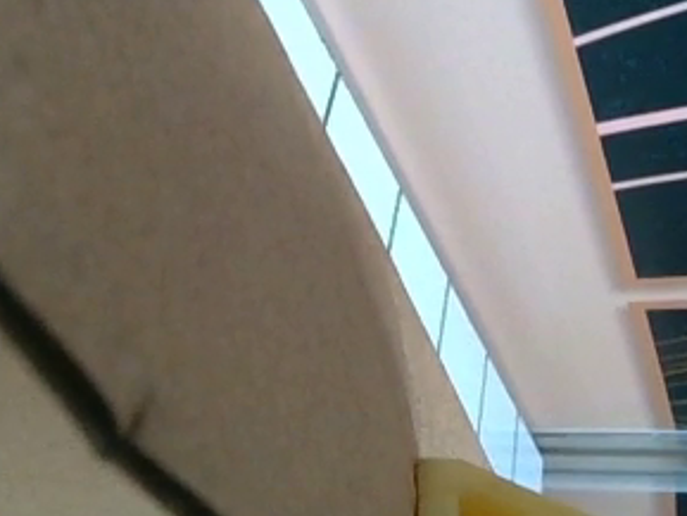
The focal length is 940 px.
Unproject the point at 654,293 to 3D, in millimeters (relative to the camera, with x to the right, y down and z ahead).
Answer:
(225, 25, 675)

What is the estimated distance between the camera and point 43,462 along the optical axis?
0.252 m

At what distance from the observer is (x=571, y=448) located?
0.892 metres

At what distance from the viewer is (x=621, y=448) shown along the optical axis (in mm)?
875

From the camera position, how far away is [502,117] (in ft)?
1.789

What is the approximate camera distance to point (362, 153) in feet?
1.646

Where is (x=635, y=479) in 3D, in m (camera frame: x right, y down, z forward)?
(0.268, 0.201, 0.870)

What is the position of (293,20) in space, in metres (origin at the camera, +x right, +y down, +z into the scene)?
(-0.023, -0.111, 0.433)

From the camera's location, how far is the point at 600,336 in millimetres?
737

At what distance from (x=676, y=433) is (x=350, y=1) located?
1.828ft

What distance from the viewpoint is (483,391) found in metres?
0.688

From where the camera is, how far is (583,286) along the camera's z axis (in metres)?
0.682

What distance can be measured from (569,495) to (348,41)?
55.7cm

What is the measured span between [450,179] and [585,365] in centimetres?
25.9

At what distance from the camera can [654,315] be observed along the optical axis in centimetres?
69.7
